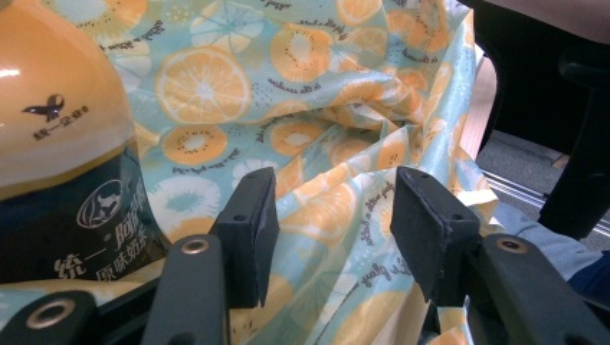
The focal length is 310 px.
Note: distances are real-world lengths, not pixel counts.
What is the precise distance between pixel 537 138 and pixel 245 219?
1.514 metres

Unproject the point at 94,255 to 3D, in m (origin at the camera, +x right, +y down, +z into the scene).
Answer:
(-0.046, 0.018, 0.067)

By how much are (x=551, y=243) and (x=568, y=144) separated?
1.162 meters

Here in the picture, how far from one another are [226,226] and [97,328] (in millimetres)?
31

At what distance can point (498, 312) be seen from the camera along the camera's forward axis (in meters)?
0.063

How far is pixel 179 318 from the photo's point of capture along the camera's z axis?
51 millimetres

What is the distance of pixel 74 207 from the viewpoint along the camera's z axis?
2.76 inches

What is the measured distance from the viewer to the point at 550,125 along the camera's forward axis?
119.0 cm

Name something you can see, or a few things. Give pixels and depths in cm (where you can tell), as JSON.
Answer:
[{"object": "printed cloth", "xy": [317, 135]}, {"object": "bottle", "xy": [65, 144], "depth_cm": 6.2}]

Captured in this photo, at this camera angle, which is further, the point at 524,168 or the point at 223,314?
the point at 524,168

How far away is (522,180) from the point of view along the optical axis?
4.053ft

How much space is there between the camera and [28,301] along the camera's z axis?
54 millimetres

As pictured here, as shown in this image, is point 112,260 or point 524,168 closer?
point 112,260

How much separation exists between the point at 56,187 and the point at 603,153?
52.7cm

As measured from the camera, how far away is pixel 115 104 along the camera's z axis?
7.3cm

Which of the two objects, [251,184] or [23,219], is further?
[251,184]

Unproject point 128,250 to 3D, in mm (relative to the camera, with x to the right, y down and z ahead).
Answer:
(-54, 24, 95)

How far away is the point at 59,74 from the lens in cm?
6.1
